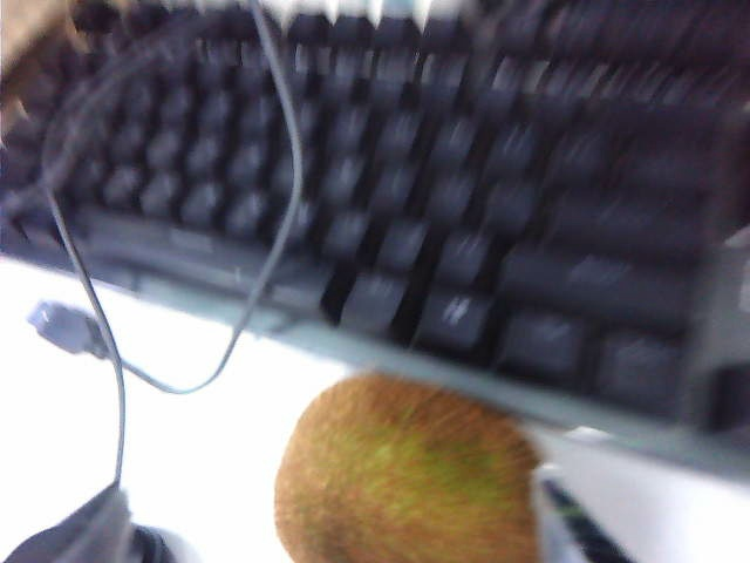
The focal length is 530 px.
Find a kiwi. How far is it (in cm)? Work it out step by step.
Pixel: (404, 475)
Edges: (279, 467), (536, 467)
Apparent size = 536 - 279 = 257 px
Physical size ≈ 6.4 cm
Distance from the camera = focal length · physical size / apparent size = 530 · 6.4 / 257 = 13.2 cm
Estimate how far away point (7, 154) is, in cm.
23.1
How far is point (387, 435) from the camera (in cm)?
13.0
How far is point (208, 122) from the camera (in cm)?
20.5
